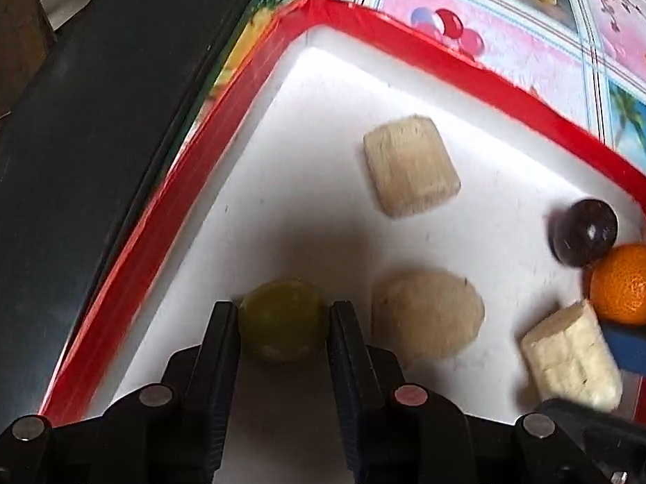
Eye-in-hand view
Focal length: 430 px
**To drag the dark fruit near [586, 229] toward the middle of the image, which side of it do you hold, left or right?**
Left

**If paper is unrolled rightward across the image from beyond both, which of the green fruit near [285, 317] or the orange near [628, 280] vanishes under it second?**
The orange

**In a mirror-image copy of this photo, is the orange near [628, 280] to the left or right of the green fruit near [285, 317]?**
Left

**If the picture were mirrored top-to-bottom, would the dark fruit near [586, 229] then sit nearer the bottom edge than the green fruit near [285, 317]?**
Yes

